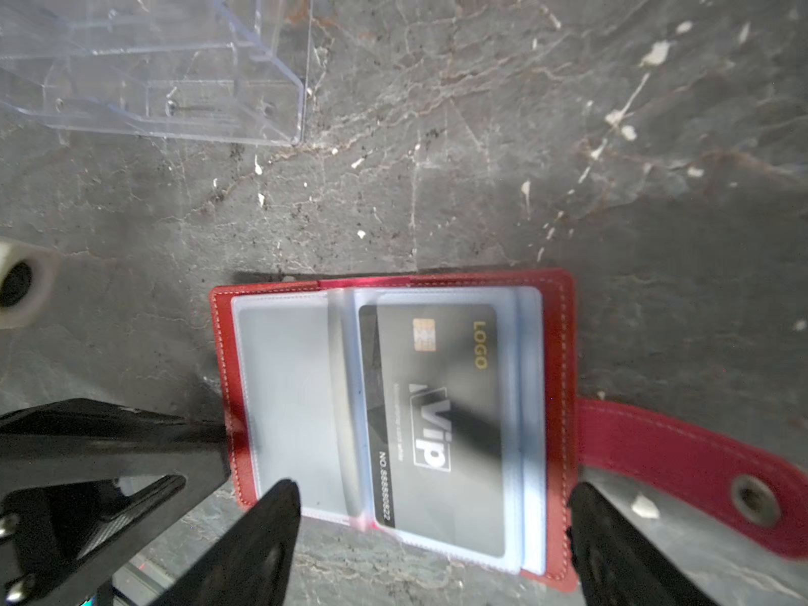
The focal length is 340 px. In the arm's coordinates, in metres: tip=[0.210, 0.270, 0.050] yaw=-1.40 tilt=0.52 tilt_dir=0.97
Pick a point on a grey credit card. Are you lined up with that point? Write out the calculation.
Grey credit card: pixel (431, 371)
Where the gripper would land: (464, 443)
Error right in the image ≈ -0.013 m
Error up in the image ≈ 0.024 m
Image right, in the arm's axes = (cos(yaw), sin(yaw)) = (cos(-1.40), sin(-1.40)) = (0.170, -0.985)
Image up, in the arm's axes = (-sin(yaw), cos(yaw)) = (0.985, 0.170)
Move = error right * image right + error up * image up = -0.013 * (0.170, -0.985) + 0.024 * (0.985, 0.170) = (0.021, 0.017) m
Target = tip + move = (0.210, 0.270) + (0.021, 0.017) = (0.231, 0.287) m
Length of the move = sqrt(0.021^2 + 0.017^2) = 0.027 m
Lined up (within 0.02 m)? 0.027 >= 0.02, so no
